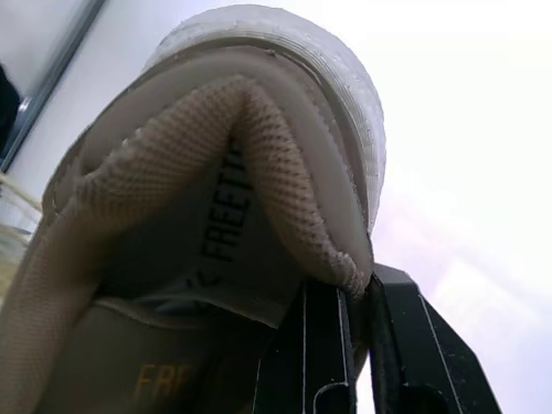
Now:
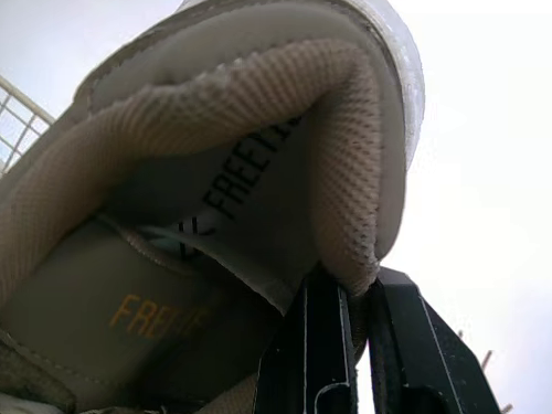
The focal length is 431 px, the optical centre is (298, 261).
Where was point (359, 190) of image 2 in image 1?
moved
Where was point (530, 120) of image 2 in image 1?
[539, 203]
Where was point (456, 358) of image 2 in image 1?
on the gripper
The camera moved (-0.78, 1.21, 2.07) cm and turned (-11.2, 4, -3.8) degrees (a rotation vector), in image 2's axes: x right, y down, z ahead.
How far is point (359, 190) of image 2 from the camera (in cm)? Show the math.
In image 1: it moved, so can't triangulate
Depth by eye ≈ 6.8 cm
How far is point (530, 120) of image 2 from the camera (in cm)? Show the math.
In image 1: (539, 203)
Lens distortion: small
Corrected for the turn = (539, 203) rotated by (11.2, -4, 3.8) degrees = (516, 133)
Parallax in x = 516 - 530 = -14 px
Pixels from centre = 516 - 298 = 218 px
Depth = (focal length * move right - pixels from centre * move ahead) / parallax = (431 * (-0.78) - 218 * 2.07) / (-14) = (-336.18 - 451.26) / (-14) = -787.44 / (-14) = 56.2 cm
